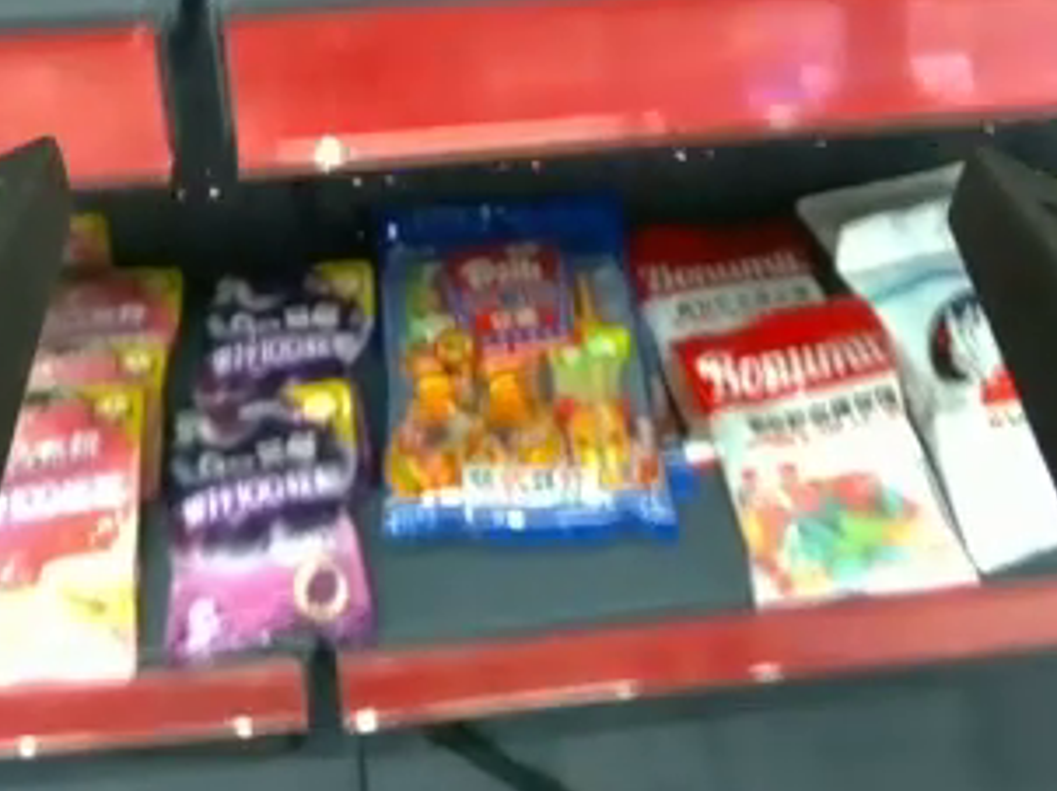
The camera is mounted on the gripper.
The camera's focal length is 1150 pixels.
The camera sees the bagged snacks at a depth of 68 cm.
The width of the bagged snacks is 15 cm.
